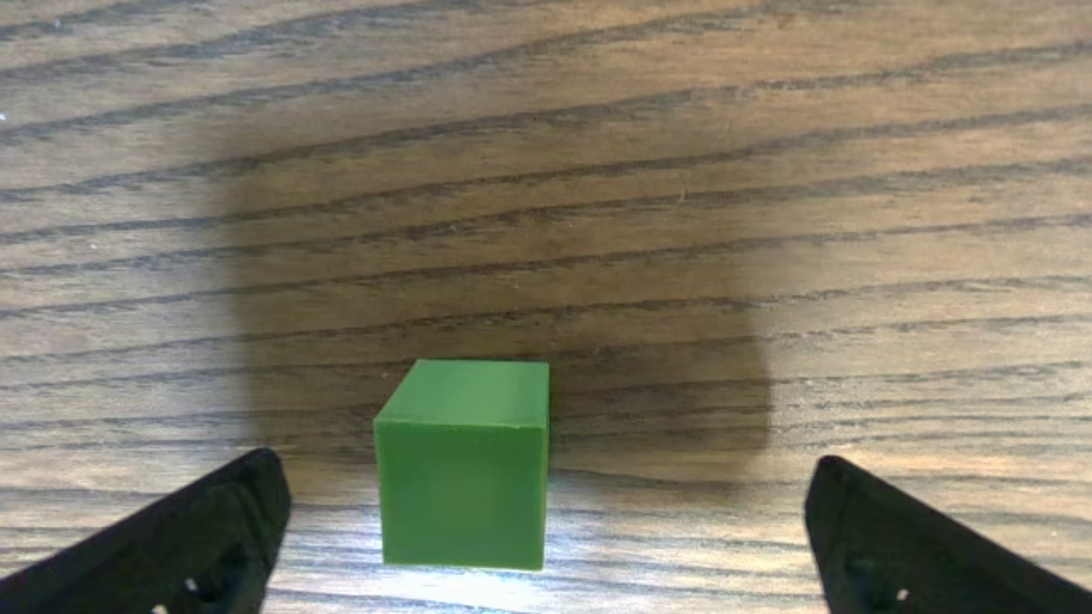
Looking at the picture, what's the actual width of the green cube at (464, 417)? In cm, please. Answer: Approximately 2.6 cm
